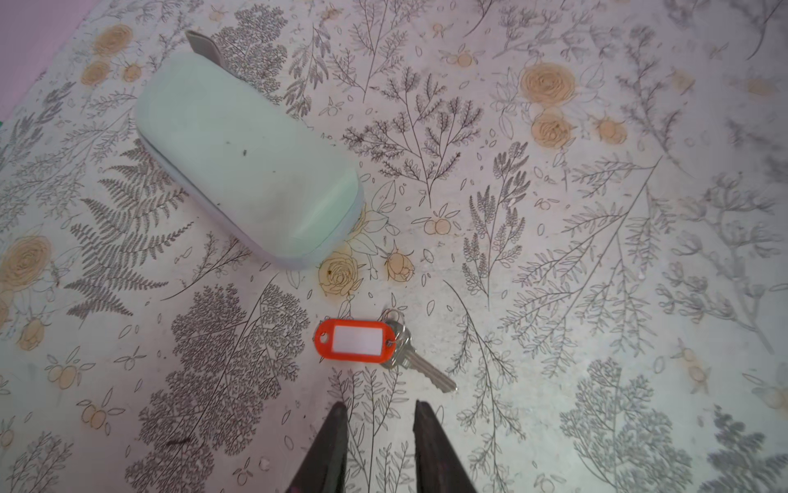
the red-tagged silver key located at <363, 347> depth estimate = 161mm
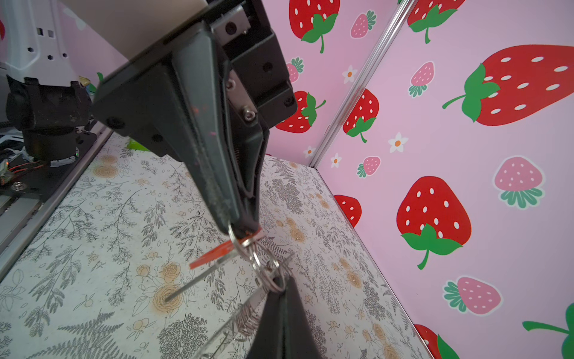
the dark key blade located at <190, 284> depth estimate = 322mm
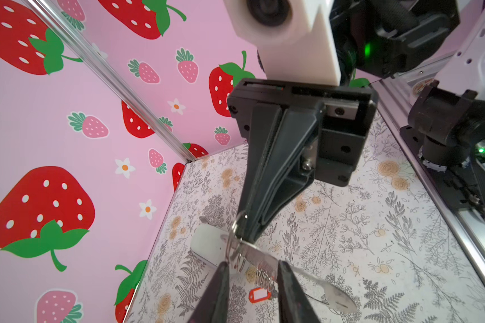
the keys located at <257, 295> depth estimate = 374mm
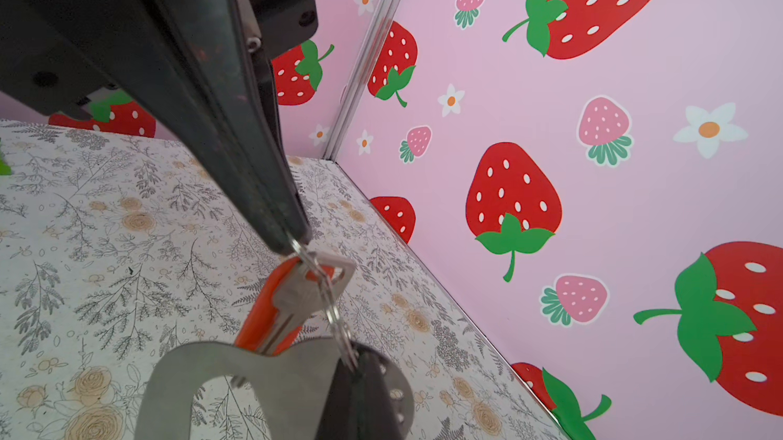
the keys located at <292, 296> depth estimate = 99mm
